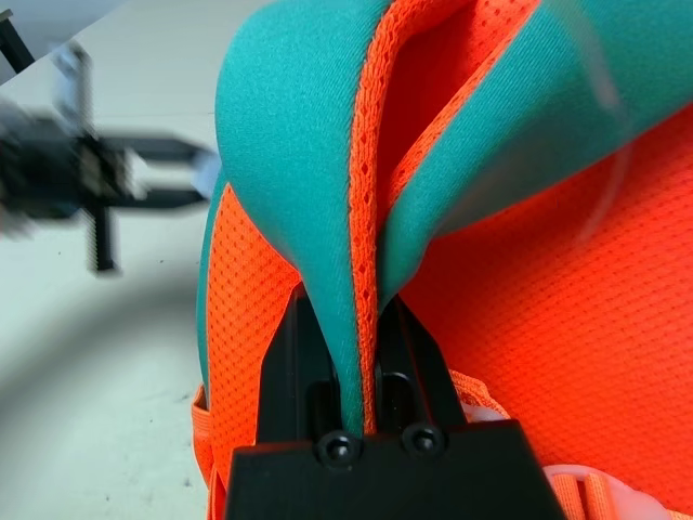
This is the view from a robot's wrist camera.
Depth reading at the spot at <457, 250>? Around 5.5 in
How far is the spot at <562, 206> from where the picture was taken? Around 5.2 in
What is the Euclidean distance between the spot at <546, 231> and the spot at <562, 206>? Around 0.4 in
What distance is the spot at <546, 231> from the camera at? Around 5.3 in
